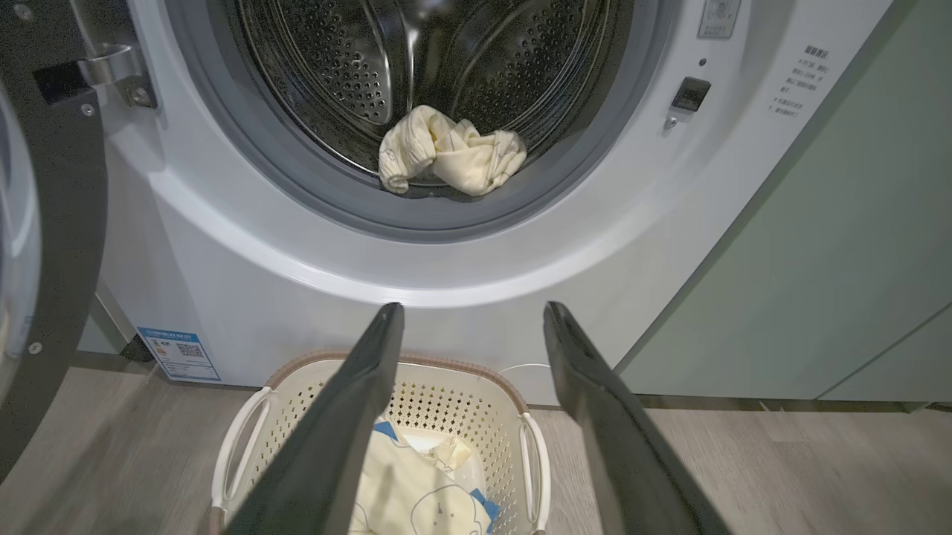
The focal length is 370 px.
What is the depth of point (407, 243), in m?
0.355
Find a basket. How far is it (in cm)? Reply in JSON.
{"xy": [454, 398], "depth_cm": 46.9}
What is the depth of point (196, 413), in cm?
49.0
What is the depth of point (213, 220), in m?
0.312
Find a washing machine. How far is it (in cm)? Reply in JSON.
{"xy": [659, 93], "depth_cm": 26.4}
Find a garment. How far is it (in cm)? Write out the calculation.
Pixel: (474, 160)
Edges: (380, 148), (526, 153)
Apparent size = sqrt((526 - 380)^2 + (153 - 148)^2) = 146 px
True size: about 14.4 cm
Depth = focal length * true size / apparent size = 370 * 14.4 / 146 = 36.5 cm
